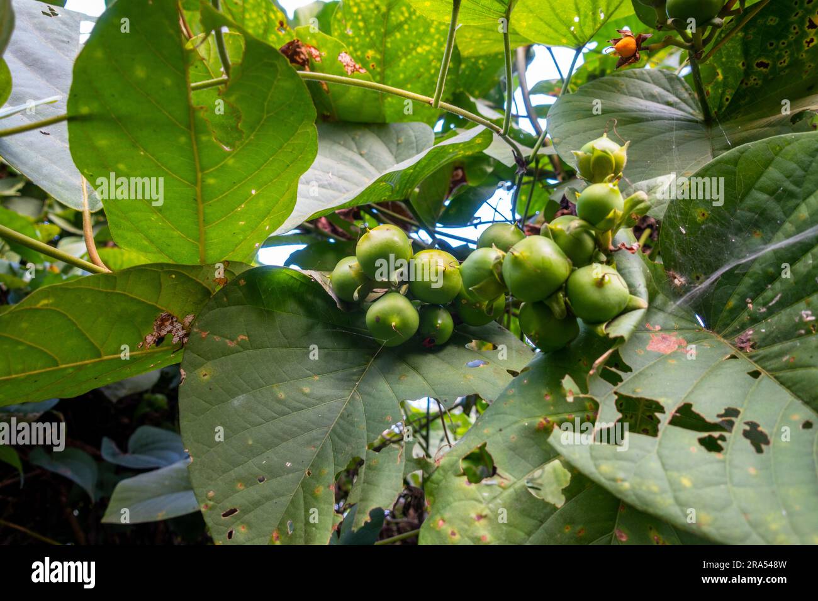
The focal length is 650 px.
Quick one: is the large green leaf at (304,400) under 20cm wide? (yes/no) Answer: yes
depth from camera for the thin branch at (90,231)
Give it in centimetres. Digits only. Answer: 26.3
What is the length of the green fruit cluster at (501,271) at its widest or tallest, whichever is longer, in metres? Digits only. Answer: 0.101
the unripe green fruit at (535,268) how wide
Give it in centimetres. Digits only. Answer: 1.9
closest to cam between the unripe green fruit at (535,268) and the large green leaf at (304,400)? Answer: unripe green fruit
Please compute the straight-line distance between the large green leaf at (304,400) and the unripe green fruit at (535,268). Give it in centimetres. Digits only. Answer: 9.1
